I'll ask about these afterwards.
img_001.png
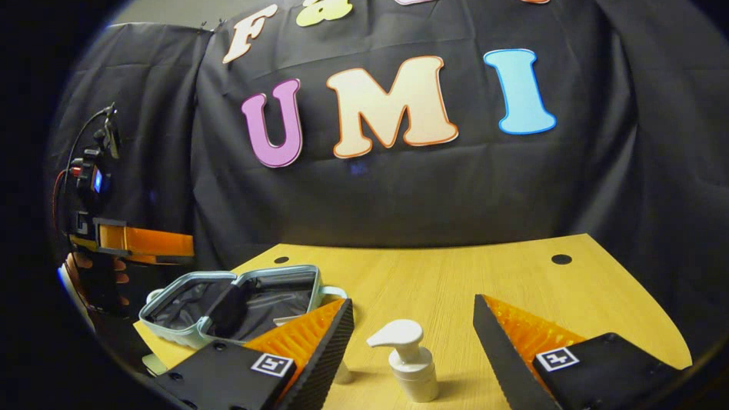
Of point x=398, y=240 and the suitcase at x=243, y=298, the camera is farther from point x=398, y=240.
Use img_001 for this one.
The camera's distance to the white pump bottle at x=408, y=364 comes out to 19 centimeters.
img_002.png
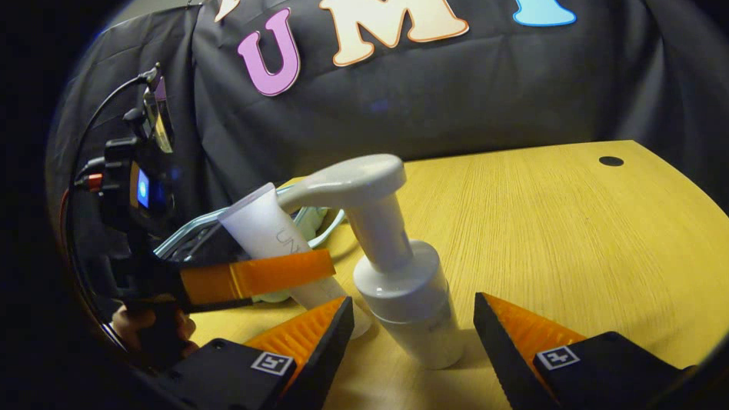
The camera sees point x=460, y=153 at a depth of 60 centimeters.
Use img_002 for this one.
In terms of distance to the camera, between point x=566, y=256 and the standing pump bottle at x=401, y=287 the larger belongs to point x=566, y=256.
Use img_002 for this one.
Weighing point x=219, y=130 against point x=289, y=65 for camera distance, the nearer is point x=289, y=65.
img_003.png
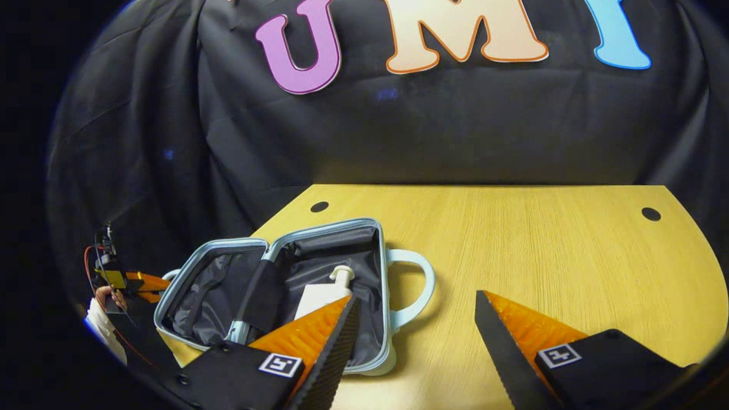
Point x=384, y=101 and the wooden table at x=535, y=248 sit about 48 centimeters from each other.
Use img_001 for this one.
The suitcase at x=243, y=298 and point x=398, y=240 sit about 50 centimeters from each other.
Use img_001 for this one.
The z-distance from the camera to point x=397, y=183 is 69 centimeters.
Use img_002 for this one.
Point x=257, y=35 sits 59 centimeters from the camera.
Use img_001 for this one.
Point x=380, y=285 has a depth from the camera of 58 centimeters.
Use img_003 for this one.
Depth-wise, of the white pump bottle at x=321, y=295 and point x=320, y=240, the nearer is the white pump bottle at x=321, y=295.
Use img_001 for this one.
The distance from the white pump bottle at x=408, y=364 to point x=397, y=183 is 56 centimeters.
